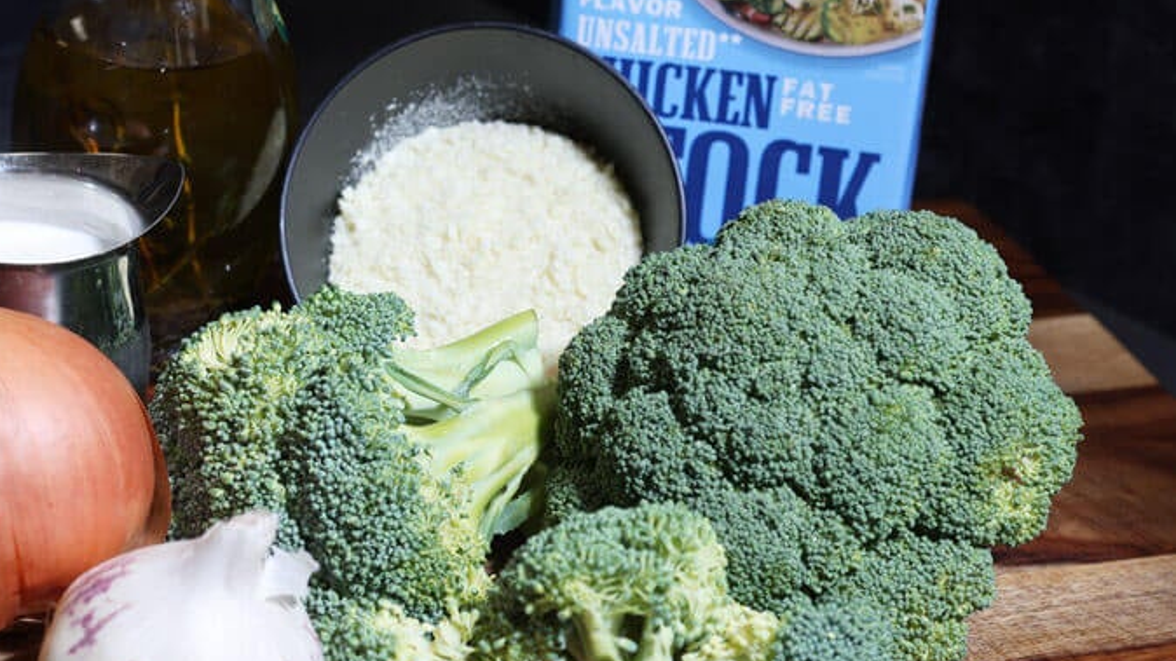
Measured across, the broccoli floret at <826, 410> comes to 4.7 inches.
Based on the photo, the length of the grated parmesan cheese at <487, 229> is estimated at 3.3 inches.
